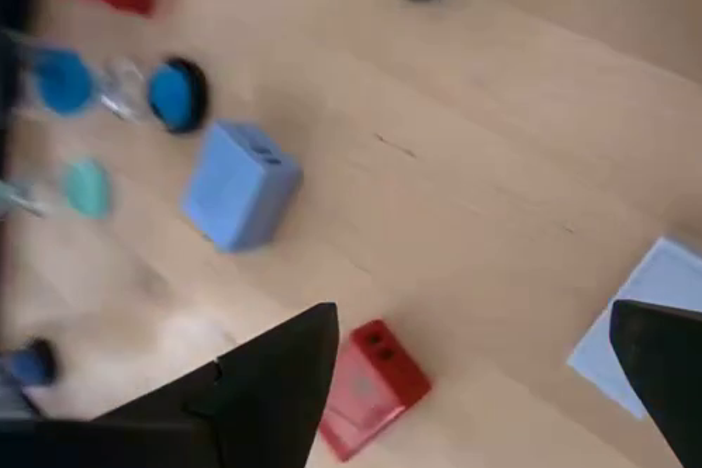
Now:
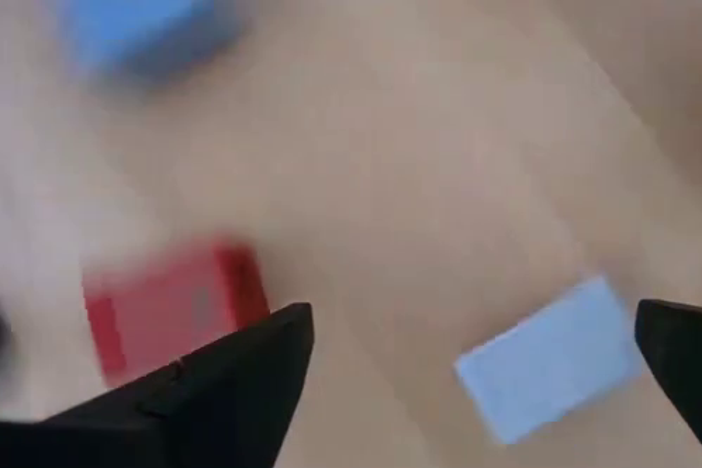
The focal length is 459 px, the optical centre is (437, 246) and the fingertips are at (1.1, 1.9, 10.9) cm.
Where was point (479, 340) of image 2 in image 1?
[584, 332]
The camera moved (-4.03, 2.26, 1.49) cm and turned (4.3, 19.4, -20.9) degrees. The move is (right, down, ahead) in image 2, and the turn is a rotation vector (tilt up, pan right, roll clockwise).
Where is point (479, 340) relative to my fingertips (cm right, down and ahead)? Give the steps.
Match in image 1: (584, 332)
Lens distortion: small
With the camera's turn undone = (584, 332) rotated by (-4.3, -19.4, 20.9) degrees = (383, 382)
Shift in x = 383 − 479 = -96 px
Pixels from centre = 383 − 437 = -54 px
Depth = (focal length × move right − pixels from centre × move ahead) ÷ shift = (459 × (-4.03) − (-54) × 1.49) ÷ (-96) = (-1849.77 − (-80.46)) ÷ (-96) = -1769.31 ÷ (-96) = 18.4 cm
Right of the camera = (x − centre x) × depth ÷ focal length = (479 − 437) × 18.4 ÷ 459 = 1.7 cm
Down from the camera = (y − centre y) × depth ÷ focal length = (340 − 246) × 18.4 ÷ 459 = 3.8 cm
Offset = (right, down, depth) − fingertips = (1.7, 3.8, 18.4) − (1.1, 1.9, 10.9) = (0.6, 1.9, 7.5) cm
Between the fingers? no
